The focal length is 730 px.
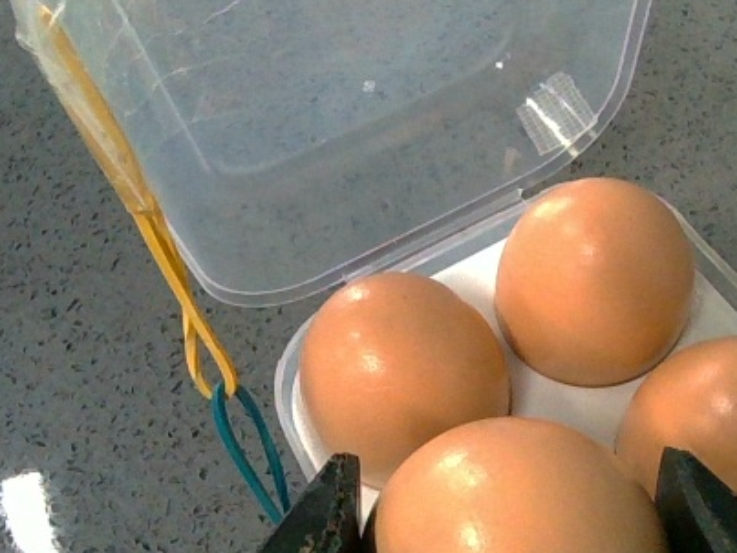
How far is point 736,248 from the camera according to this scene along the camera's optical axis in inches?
7.79

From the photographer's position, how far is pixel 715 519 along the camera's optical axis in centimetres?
7.7

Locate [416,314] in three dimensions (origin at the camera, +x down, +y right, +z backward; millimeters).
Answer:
(7, 9, -136)

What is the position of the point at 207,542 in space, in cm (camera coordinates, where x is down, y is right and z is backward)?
(6.5, -3.9, -17.7)

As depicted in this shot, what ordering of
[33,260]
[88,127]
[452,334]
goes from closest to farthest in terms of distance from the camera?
[88,127]
[452,334]
[33,260]

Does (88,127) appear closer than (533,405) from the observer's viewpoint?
Yes

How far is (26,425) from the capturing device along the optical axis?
206 millimetres

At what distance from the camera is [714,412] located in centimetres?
11.5

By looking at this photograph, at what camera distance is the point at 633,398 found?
132mm

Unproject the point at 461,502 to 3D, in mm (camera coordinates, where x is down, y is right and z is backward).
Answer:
(26, 11, -82)

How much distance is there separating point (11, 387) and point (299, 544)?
0.540 ft

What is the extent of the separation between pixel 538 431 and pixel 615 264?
0.192ft

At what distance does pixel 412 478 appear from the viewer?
0.09m

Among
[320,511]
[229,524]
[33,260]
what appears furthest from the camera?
[33,260]

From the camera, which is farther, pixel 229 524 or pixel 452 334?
pixel 229 524

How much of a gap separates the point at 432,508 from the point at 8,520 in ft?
0.49

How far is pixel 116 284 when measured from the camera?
229mm

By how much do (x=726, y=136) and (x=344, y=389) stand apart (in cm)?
16.2

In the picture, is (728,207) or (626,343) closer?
(626,343)

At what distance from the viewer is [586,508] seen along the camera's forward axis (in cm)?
8.0

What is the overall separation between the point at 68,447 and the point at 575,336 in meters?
0.14

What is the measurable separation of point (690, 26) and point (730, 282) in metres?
0.15

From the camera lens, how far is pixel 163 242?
124 millimetres
